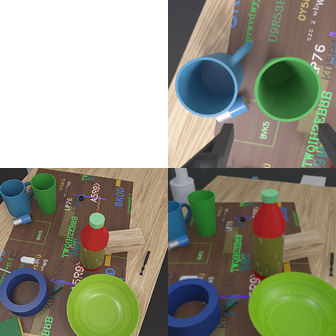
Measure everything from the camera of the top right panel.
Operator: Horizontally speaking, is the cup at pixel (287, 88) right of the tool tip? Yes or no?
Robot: yes
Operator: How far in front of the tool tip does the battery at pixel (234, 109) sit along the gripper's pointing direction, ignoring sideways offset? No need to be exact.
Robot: 5in
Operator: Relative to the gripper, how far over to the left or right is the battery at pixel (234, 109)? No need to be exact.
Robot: 2in left
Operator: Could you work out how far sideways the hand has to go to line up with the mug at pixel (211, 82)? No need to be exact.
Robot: 4in left
